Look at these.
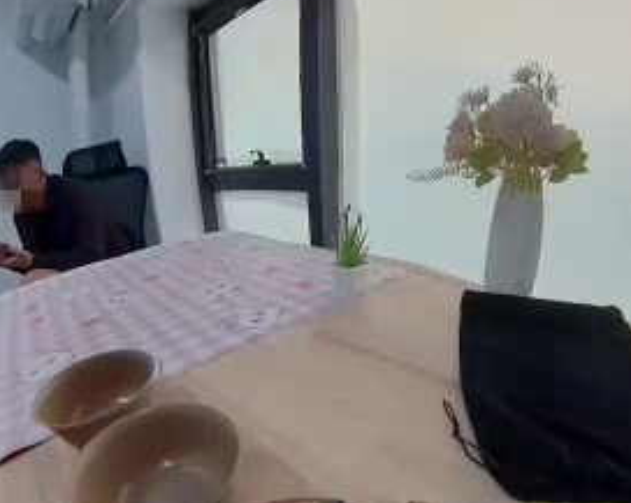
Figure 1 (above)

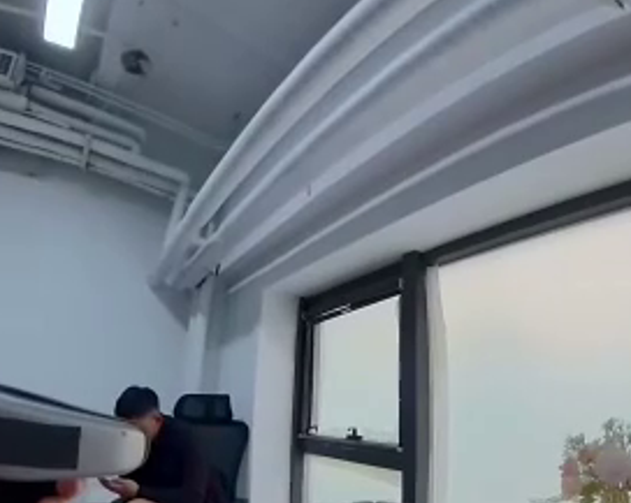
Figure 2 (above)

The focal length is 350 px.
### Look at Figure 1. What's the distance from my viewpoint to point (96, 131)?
about 84.5 inches

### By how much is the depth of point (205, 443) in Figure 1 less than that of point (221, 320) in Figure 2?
95.9 inches

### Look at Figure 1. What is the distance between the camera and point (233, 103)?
about 69.6 inches

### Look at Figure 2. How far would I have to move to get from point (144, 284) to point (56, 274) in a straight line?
about 26.5 inches

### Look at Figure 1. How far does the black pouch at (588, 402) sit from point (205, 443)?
about 13.1 inches

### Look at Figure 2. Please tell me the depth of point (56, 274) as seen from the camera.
about 95.2 inches

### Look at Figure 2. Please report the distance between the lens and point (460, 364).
about 49.5 inches

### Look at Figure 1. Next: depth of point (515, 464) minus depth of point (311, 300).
about -14.5 inches

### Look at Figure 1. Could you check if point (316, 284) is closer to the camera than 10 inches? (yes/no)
no

